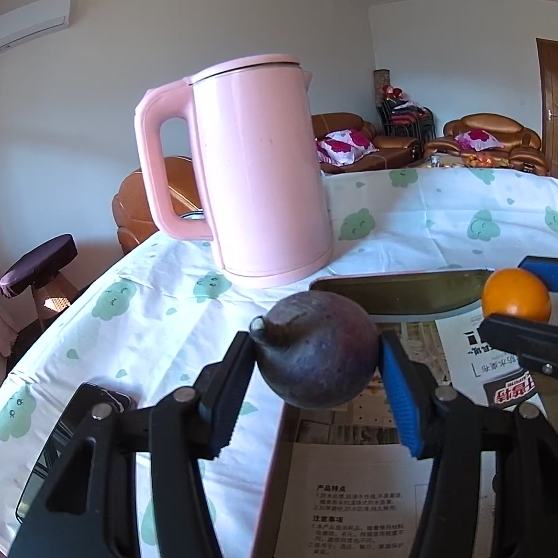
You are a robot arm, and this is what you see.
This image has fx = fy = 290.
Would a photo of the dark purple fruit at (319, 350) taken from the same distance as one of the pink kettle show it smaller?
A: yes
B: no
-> A: yes
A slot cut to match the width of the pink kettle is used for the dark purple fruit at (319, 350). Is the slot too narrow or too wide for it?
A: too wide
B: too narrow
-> A: too wide
